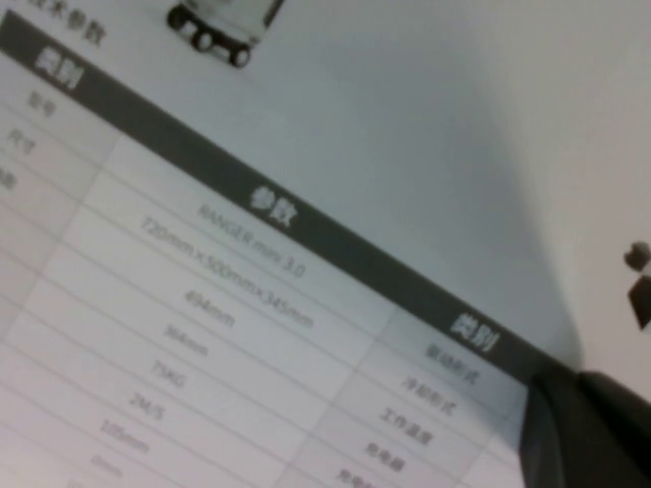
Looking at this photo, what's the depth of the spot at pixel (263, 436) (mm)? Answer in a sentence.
From the lens, the spot at pixel (263, 436) is about 132 mm away.

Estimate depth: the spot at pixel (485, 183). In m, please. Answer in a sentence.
The range from the camera to the spot at pixel (485, 183) is 0.119 m.

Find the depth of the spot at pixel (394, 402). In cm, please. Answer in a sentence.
The distance from the camera to the spot at pixel (394, 402) is 12.8 cm.

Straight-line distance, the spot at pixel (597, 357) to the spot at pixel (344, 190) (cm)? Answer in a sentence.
The real-world distance between the spot at pixel (597, 357) and the spot at pixel (344, 190) is approximately 6.0 cm.

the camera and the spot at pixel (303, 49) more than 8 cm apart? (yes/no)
yes

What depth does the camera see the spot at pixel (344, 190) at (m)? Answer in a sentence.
The camera is separated from the spot at pixel (344, 190) by 0.121 m.

